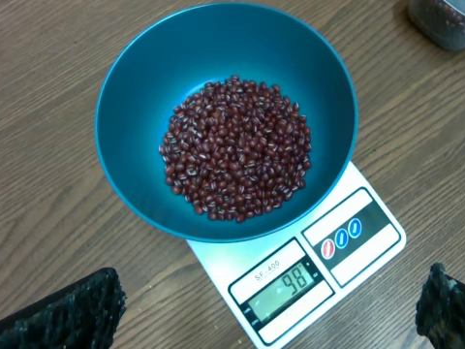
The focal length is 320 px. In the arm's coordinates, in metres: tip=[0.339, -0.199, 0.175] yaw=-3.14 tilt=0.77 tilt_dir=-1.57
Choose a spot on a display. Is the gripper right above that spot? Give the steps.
Display: at (295, 280)
Where the gripper would land: (273, 281)
Gap right in the picture: about 0.018 m
Gap up in the picture: about 0.001 m
Picture right, in the arm's axes = (cos(yaw), sin(yaw)) = (cos(-3.14), sin(-3.14)) = (-1.000, -0.002)
Picture up, in the arm's axes = (-sin(yaw), cos(yaw)) = (0.002, -1.000)
Move = gap right * picture right + gap up * picture up = 0.018 * (-1.000, -0.002) + 0.001 * (0.002, -1.000) = (-0.018, -0.001) m
Target = tip + move = (0.339, -0.199) + (-0.018, -0.001) = (0.321, -0.200) m
Length of the move = sqrt((-0.018)^2 + (-0.001)^2) = 0.018 m
Lined up (within 0.02 m)? 0.018 < 0.02, so yes
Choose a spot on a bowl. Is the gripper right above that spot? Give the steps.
Bowl: at (218, 40)
Where the gripper would land: (273, 281)
Gap right in the picture: about -0.045 m
Gap up in the picture: about 0.177 m
Picture right, in the arm's axes = (cos(yaw), sin(yaw)) = (cos(-3.14), sin(-3.14)) = (-1.000, -0.002)
Picture up, in the arm's axes = (-sin(yaw), cos(yaw)) = (0.002, -1.000)
Move = gap right * picture right + gap up * picture up = -0.045 * (-1.000, -0.002) + 0.177 * (0.002, -1.000) = (0.045, -0.177) m
Target = tip + move = (0.339, -0.199) + (0.045, -0.177) = (0.384, -0.376) m
Length of the move = sqrt(0.045^2 + (-0.177)^2) = 0.183 m
Lined up (within 0.02 m)? 0.183 >= 0.02, so no
